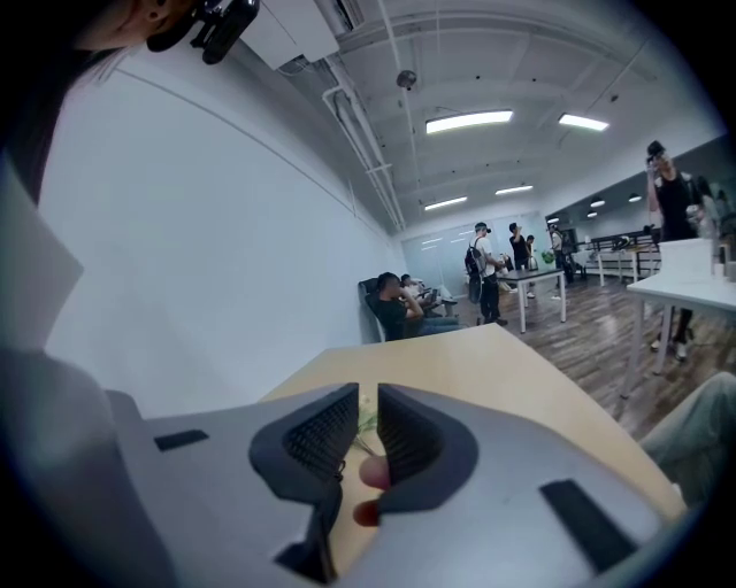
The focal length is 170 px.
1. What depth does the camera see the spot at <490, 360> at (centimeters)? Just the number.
48
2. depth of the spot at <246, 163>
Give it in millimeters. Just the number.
672
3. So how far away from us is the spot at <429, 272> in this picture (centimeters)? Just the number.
445
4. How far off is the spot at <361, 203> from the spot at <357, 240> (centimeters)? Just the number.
100
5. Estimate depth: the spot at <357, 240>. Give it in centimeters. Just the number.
212
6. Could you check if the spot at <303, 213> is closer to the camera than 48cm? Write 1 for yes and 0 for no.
0
